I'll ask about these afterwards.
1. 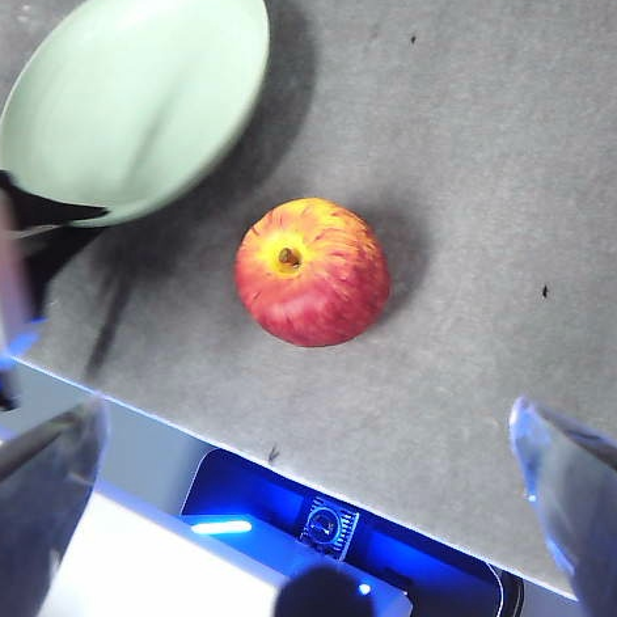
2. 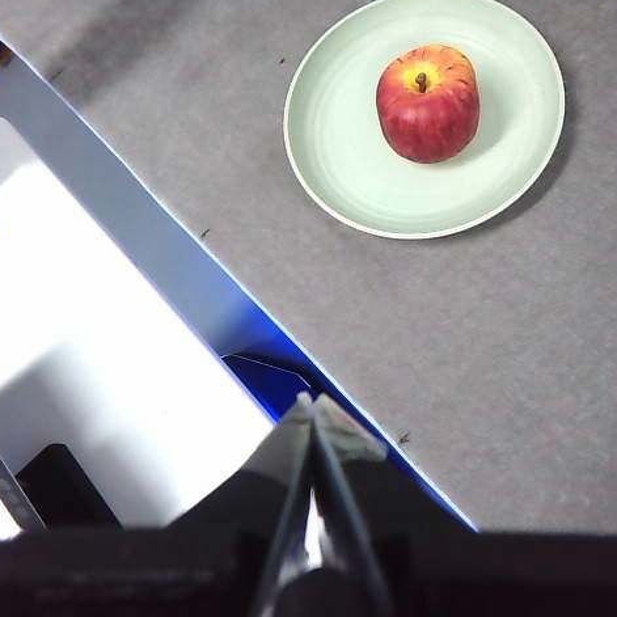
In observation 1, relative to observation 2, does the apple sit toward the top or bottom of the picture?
bottom

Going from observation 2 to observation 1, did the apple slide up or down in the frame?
down

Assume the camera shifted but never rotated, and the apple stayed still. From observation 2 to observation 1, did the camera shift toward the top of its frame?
yes

